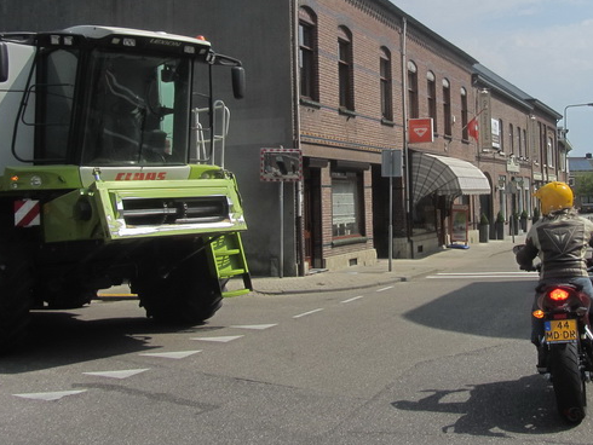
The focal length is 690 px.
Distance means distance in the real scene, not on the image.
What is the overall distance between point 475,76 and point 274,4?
54.4 ft

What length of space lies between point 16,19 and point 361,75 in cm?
994

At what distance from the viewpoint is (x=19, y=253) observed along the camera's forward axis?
7106mm

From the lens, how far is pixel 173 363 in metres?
6.94

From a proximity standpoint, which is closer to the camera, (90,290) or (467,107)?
(90,290)

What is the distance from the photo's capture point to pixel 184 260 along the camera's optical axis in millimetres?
8220

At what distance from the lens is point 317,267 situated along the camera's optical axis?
1675cm

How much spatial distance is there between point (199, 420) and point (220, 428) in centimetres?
28

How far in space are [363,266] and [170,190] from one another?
454 inches

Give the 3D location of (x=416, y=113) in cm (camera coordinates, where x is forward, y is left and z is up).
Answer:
(2307, -400, 364)

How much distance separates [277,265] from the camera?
15418mm

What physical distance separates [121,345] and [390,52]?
49.6ft

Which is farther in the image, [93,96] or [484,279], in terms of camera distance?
[484,279]

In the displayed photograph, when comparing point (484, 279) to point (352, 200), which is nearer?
point (484, 279)

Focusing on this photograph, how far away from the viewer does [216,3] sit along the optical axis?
16.0 metres

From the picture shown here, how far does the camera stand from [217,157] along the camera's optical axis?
12304 millimetres

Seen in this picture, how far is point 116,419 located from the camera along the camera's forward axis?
512 cm

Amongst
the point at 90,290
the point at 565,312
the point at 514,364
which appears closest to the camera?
the point at 565,312

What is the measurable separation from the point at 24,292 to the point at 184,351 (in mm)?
1787

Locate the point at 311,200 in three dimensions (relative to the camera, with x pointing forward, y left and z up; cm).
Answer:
(1678, -37, 54)

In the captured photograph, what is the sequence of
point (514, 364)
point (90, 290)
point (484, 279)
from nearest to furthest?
point (514, 364), point (90, 290), point (484, 279)

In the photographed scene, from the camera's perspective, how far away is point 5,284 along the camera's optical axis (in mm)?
6867

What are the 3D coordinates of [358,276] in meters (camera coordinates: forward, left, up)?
(15.37, -1.38, -1.19)
